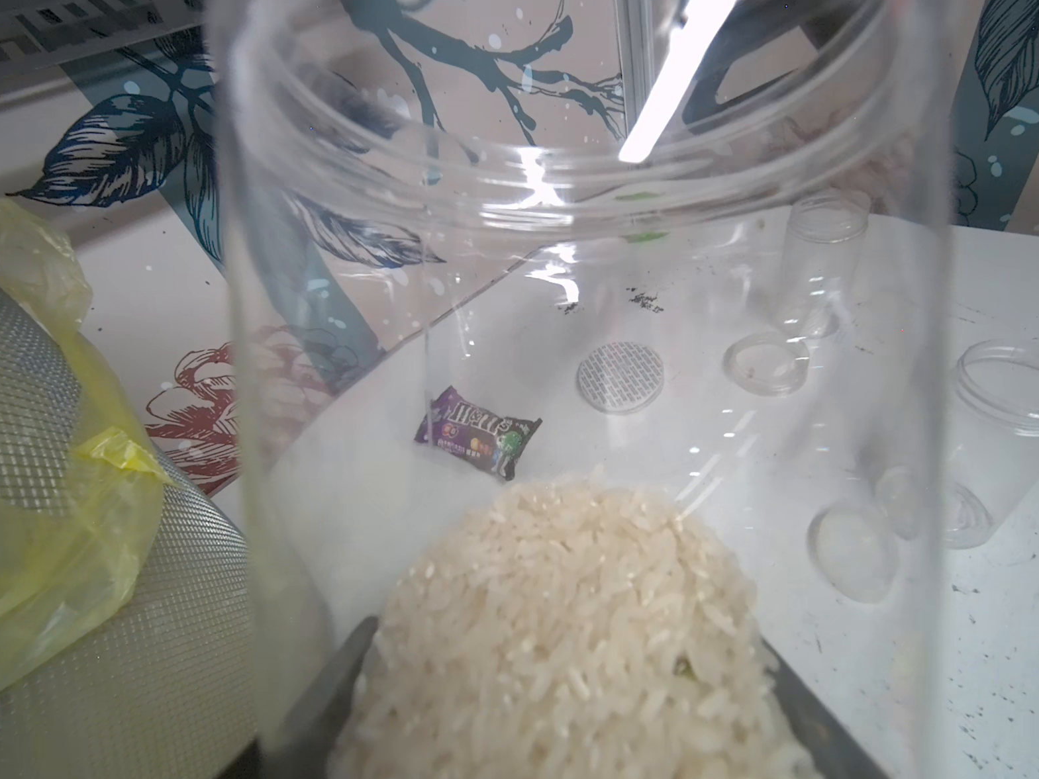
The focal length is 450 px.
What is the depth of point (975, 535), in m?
0.290
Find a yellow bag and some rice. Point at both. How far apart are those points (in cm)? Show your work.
Yellow bag: pixel (26, 576), depth ~ 13.9 cm
Rice: pixel (565, 661), depth ~ 6.4 cm
Gap across the image ~ 16.7 cm
Depth gap = 13.9 - 6.4 = 7.5 cm
Straight-line distance = sqrt(gap across the image**2 + depth gap**2) = sqrt(16.7**2 + 7.5**2) = 18.3 cm
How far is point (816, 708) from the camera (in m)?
0.072
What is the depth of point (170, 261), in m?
0.423
